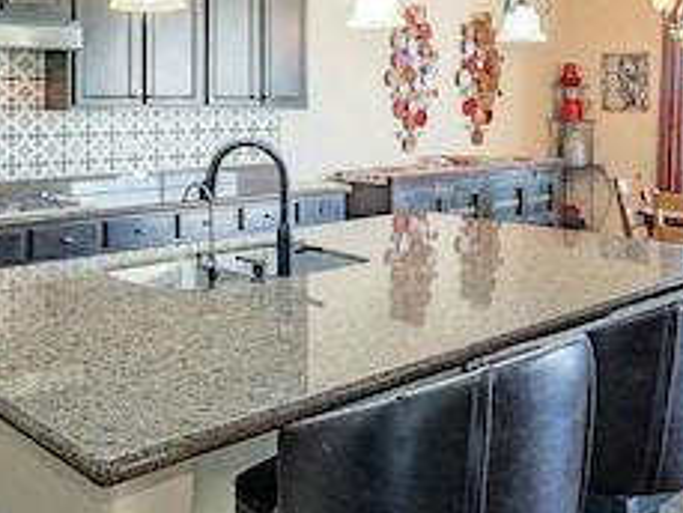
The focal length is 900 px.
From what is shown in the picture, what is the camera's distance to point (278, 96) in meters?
5.22

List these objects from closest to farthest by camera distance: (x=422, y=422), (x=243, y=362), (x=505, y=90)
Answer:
(x=422, y=422) → (x=243, y=362) → (x=505, y=90)

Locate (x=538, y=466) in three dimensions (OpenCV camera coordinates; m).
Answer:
(0.30, 0.32, 1.54)

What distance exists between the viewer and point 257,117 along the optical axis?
17.9ft

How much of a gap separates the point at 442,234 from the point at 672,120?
4642mm

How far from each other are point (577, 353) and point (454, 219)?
7.01 feet

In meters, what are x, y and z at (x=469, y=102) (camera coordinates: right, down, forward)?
(0.99, -1.23, 7.08)

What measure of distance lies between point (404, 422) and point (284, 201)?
1103 millimetres

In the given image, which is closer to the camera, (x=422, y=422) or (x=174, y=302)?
(x=422, y=422)

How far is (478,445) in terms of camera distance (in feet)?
4.75

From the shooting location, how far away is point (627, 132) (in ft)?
25.3

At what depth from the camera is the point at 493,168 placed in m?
6.41

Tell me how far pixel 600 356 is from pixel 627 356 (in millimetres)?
51

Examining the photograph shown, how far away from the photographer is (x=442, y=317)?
210cm

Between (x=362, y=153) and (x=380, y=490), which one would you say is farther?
(x=362, y=153)

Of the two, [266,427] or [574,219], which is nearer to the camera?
[266,427]

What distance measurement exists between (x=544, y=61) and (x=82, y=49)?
4.82m

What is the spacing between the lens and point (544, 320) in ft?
6.99

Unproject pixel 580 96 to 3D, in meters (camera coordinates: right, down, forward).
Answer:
(2.04, -1.42, 7.89)

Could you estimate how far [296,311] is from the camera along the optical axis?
210cm

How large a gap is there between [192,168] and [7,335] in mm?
3411

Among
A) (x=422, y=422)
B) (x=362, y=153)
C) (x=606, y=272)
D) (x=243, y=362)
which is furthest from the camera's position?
(x=362, y=153)

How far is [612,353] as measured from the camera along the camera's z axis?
190cm
